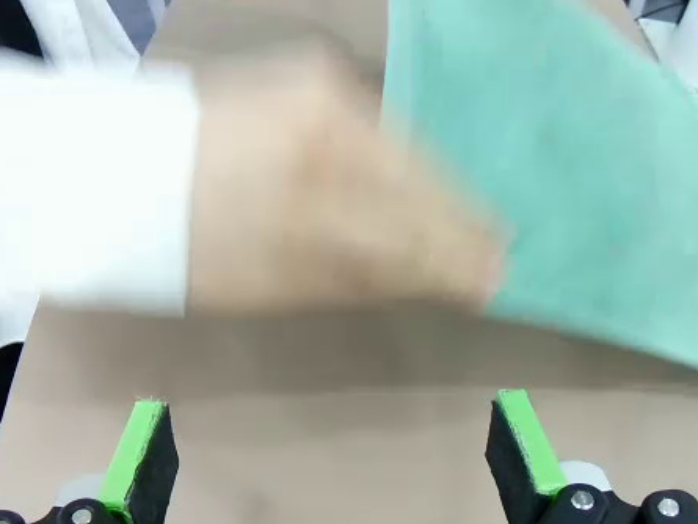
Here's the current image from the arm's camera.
the point at [247, 375]-to-point at [239, 32] depth gap (cm): 22.7
more distant of the point at [465, 414] / the point at [242, 52]: point at [242, 52]
lens-to-point at [253, 19] distance (cm): 63.1
